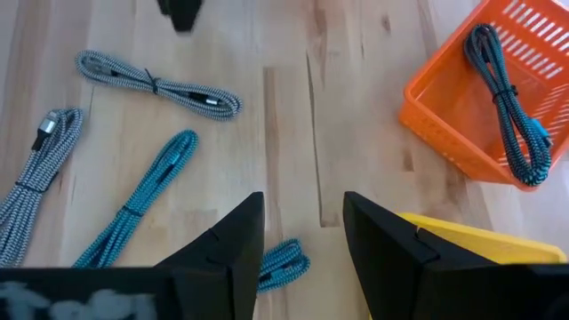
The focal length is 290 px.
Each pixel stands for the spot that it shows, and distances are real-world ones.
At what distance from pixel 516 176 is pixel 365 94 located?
0.135m

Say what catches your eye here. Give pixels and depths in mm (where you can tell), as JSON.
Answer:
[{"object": "orange plastic mesh basket", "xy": [445, 98]}, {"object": "yellow plastic basket", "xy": [481, 244], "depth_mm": 192}, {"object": "dark teal coiled cable", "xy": [507, 98]}, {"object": "pale wooden slatted table", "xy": [356, 106], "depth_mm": 273}]

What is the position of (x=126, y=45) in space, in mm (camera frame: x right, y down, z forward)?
(-157, -114, 289)

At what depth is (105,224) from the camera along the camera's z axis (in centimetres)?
24.7

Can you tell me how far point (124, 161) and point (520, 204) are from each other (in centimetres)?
35.3

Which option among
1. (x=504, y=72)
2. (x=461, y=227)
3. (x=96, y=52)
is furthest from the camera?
(x=96, y=52)

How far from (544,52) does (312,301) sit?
30.2cm

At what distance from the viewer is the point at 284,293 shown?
0.235 metres

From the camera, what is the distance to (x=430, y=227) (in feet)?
0.632

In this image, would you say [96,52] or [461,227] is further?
[96,52]

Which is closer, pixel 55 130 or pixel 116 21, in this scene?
pixel 55 130

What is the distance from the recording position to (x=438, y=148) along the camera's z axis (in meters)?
0.249

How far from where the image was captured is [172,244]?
243 mm

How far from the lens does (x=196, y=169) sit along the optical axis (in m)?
0.259

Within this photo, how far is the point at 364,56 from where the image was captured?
0.285 m

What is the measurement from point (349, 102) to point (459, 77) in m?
0.109

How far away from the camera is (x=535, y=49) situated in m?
0.263

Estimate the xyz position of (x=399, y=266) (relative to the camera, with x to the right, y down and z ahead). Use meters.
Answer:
(0.029, 0.026, 0.071)
